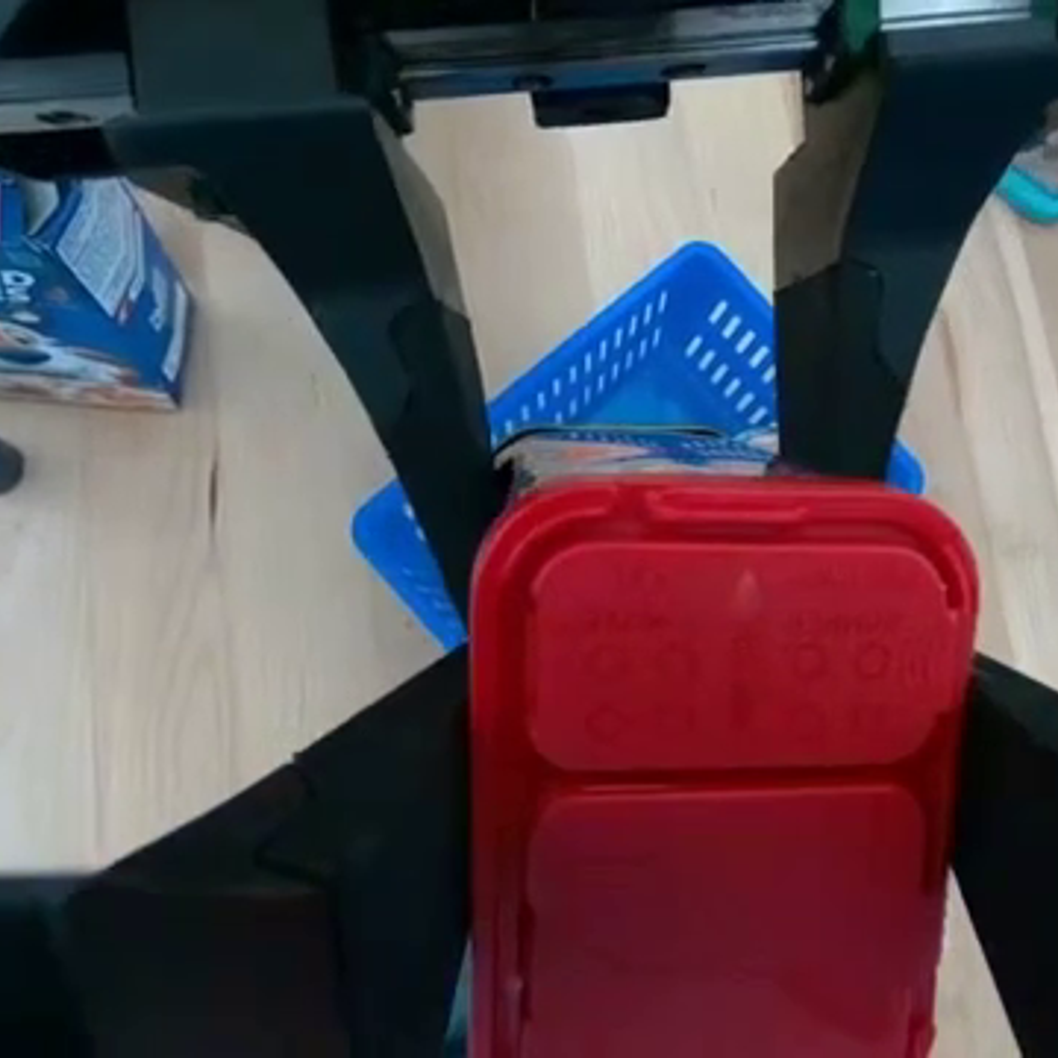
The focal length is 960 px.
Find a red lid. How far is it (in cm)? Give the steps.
Position in the image: (721, 636)
Opposite edges: (474, 767), (953, 767)
Apparent span = 953 - 474 = 479 px
True span ≈ 4.5 cm
Distance = focal length · true span / apparent span = 960 · 4.5 / 479 = 9.0 cm
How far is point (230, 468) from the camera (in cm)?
33.8
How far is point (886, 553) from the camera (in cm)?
8.7
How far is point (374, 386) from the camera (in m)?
0.12
